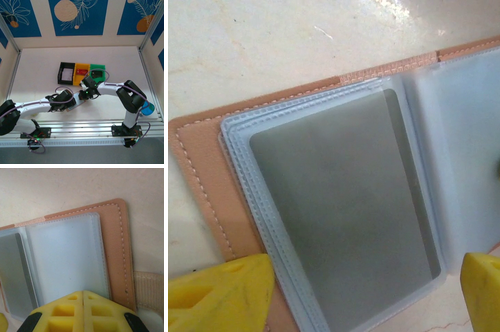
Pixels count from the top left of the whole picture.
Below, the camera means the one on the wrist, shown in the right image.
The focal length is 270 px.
- Robot, how far are your fingertips from the card holder at x=437, y=145? Roughly is fine.
- Distance is 55 mm.
- Please tell me the depth of the grey card at x=342, y=215 as seen from the camera. Roughly is fine.
- That's 101 mm.
- you need to point at the grey card at x=342, y=215 - up or down in your camera picture?
- I'd say up.
- sideways move needed to align with the grey card at x=342, y=215? Roughly is fine.
- Approximately 9 mm left.
